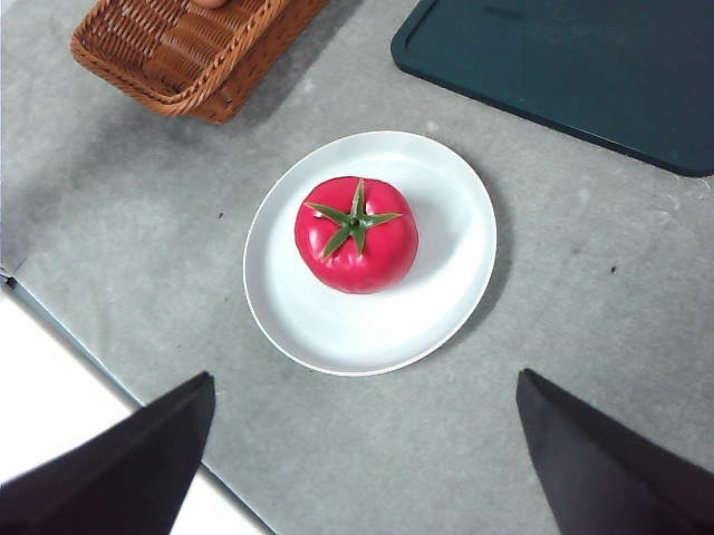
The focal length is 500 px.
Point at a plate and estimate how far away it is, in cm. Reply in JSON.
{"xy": [338, 333], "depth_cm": 35.2}
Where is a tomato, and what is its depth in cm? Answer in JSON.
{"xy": [355, 227], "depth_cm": 30.9}
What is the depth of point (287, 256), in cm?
38.6
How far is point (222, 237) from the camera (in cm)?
41.7
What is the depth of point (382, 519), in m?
0.305
